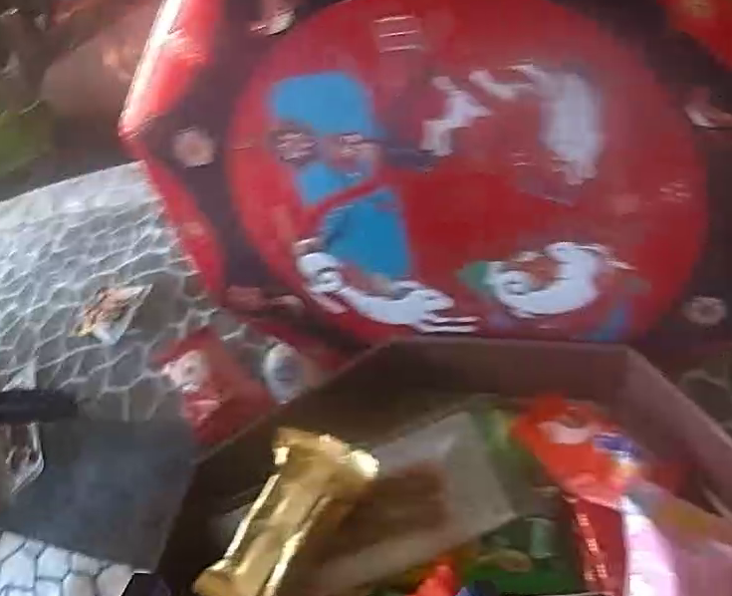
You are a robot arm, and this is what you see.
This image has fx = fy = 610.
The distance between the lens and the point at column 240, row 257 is 0.265 m.
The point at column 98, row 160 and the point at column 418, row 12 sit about 1.210 m from each other.
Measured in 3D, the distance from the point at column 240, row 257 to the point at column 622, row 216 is 0.158 m.
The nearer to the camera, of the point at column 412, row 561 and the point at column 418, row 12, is the point at column 418, row 12.
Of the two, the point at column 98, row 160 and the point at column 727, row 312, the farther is the point at column 98, row 160.
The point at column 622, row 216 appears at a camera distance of 0.202 m.
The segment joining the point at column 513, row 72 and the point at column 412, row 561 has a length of 0.175 m.
